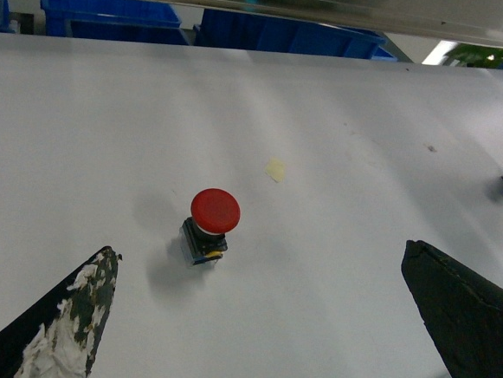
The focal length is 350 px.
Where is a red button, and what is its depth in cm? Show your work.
Location: (215, 209)
Edges: (191, 211), (240, 211)
Size in the image = 240 - 191 = 49 px
Actual size ≈ 3.7 cm
Distance = focal length × actual size / size in the image = 350 × 3.7 / 49 = 26.4 cm
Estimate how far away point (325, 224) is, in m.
0.39
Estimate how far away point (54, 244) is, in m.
0.28
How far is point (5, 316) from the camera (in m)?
0.24
